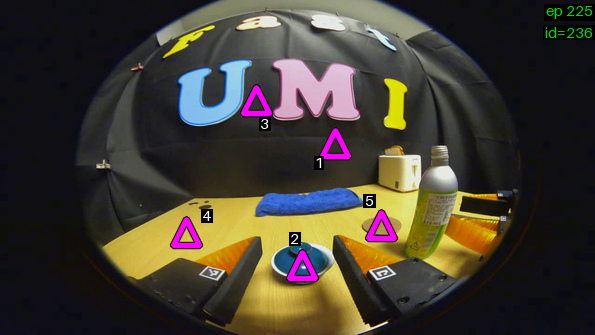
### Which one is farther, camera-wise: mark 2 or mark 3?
mark 3

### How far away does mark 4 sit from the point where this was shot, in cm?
28.6

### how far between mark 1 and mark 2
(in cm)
56.7

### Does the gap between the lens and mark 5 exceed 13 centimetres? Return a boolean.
true

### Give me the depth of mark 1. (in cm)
61.4

